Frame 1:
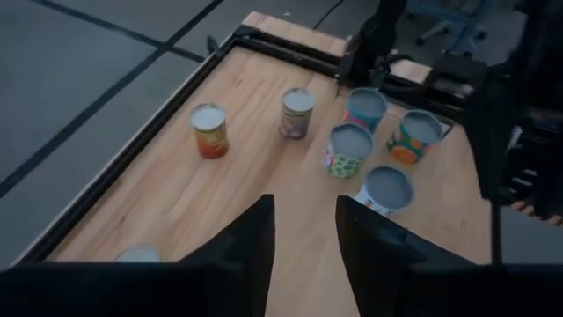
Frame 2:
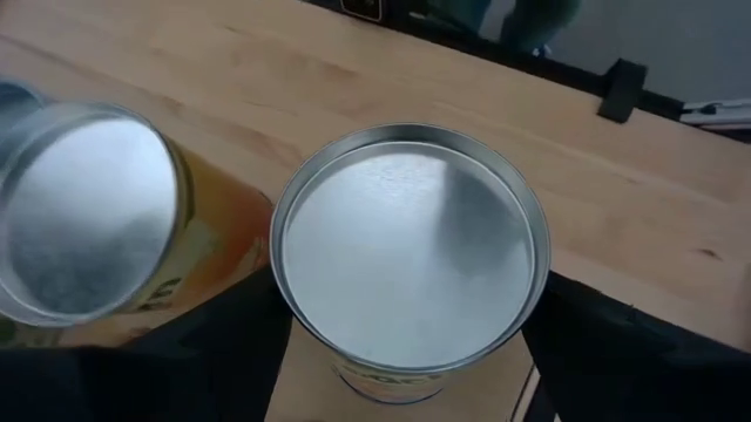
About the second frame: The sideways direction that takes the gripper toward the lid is left.
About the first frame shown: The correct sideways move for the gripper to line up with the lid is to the right.
